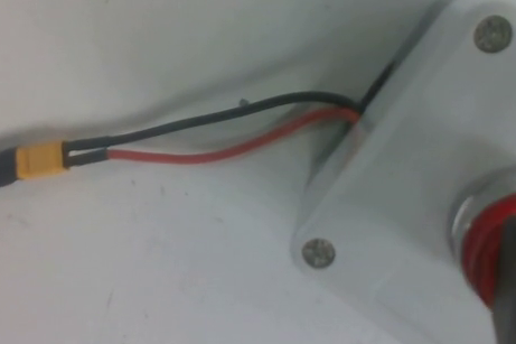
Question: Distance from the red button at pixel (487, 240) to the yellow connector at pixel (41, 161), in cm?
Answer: Looks like 15 cm.

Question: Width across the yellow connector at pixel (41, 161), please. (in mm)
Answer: Maybe 10 mm.

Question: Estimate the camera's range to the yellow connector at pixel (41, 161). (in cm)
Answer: The yellow connector at pixel (41, 161) sits about 22 cm away.

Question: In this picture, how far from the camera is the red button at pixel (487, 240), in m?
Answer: The camera is 0.13 m from the red button at pixel (487, 240).

